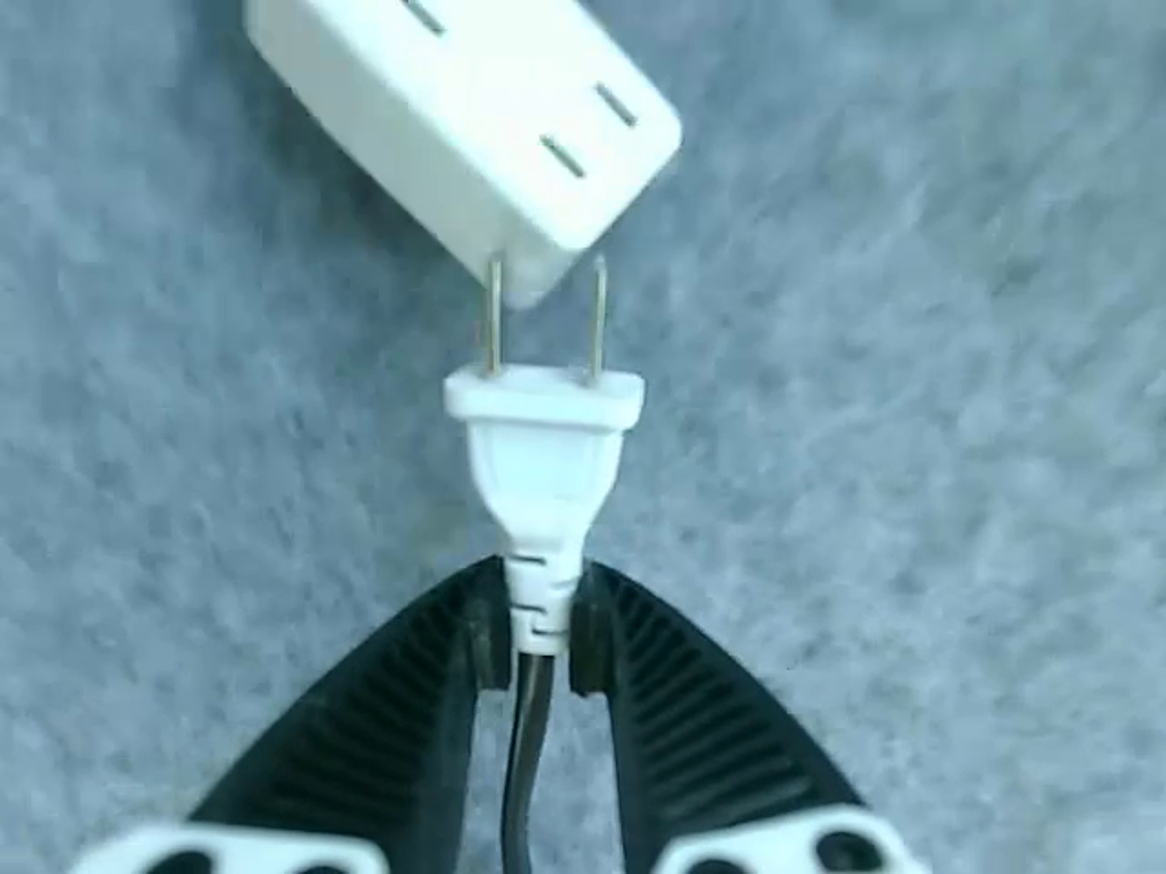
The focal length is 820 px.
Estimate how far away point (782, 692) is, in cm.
14.5
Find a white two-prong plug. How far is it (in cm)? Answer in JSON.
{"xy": [543, 426], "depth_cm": 10.8}
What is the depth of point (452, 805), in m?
0.093
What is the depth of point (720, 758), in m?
0.088
